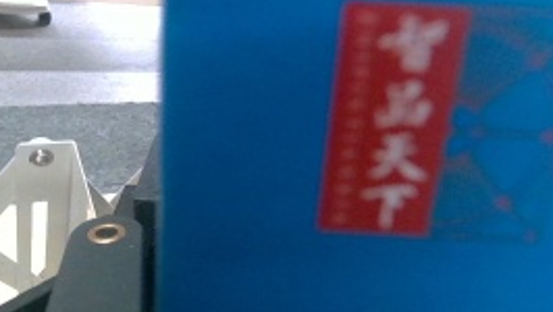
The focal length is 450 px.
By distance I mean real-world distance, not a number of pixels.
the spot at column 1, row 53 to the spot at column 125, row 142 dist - 24.5 inches
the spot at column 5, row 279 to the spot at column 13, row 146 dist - 45.1 inches
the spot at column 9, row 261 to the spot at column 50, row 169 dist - 2.5 inches
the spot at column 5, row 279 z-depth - 8.6 inches
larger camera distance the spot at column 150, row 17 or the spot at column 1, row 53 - the spot at column 150, row 17
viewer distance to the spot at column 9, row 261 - 8.3 inches
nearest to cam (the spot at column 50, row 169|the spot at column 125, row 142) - the spot at column 50, row 169
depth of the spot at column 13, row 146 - 46.7 inches
